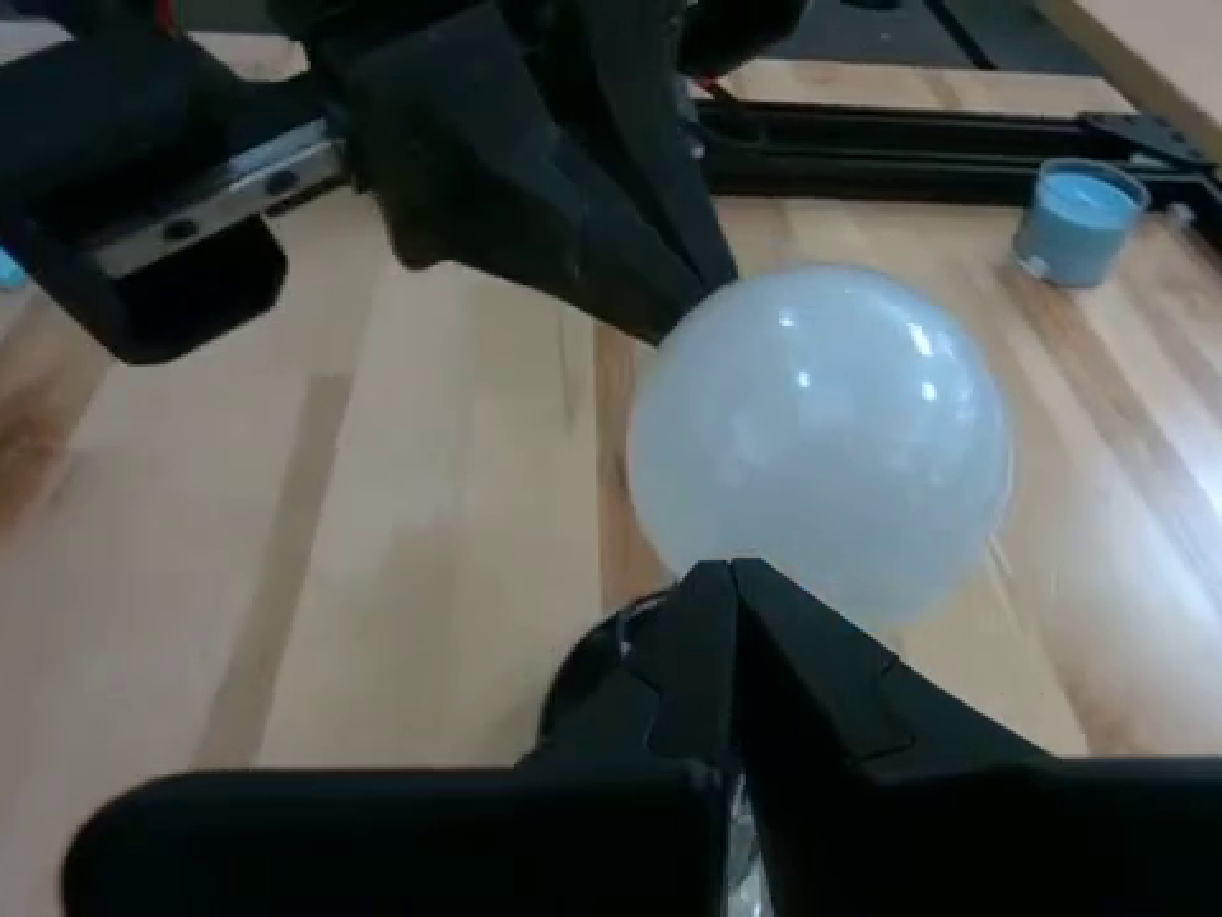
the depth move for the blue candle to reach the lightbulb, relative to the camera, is closer
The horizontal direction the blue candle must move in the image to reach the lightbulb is left.
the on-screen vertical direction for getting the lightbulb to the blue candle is up
